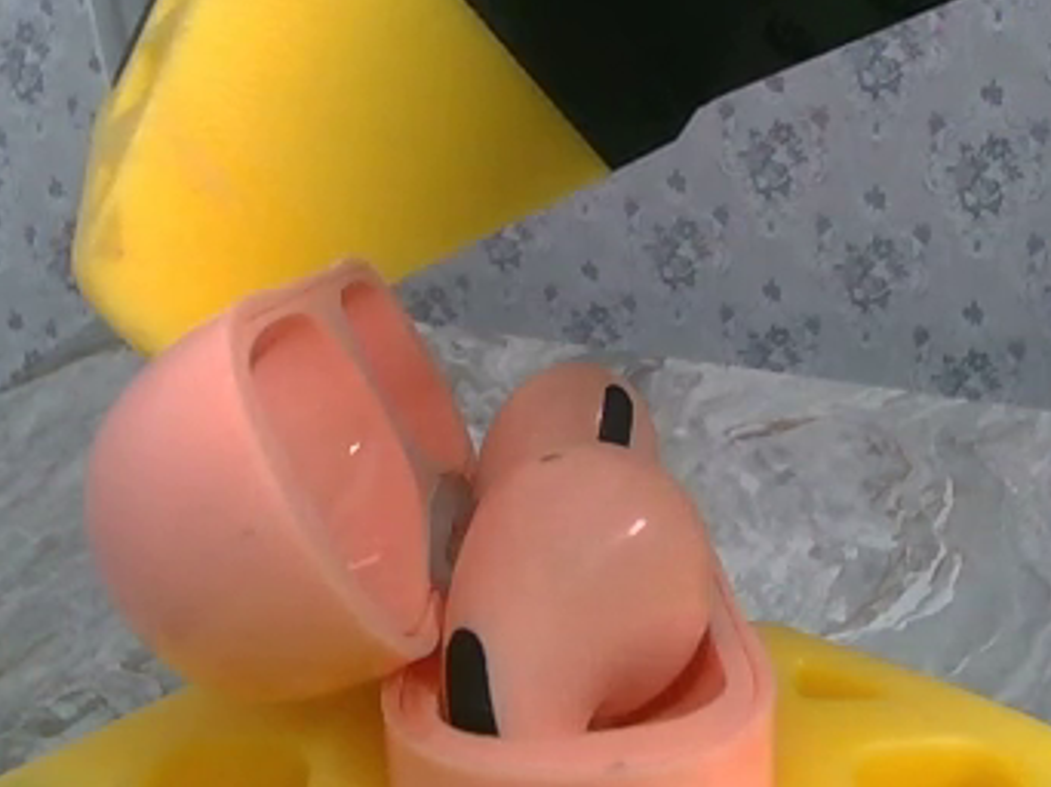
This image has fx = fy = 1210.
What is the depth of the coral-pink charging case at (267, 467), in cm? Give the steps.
True size ≈ 2.1 cm
Opposite edges: (200, 331), (373, 678)
Size in pixels = √((373 − 200)² + (678 − 331)²) = 388 px
Distance from the camera = focal length × true size / size in pixels = 1210 × 2.1 / 388 = 6.5 cm
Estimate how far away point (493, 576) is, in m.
0.064
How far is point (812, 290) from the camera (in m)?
0.704
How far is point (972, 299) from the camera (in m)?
0.672
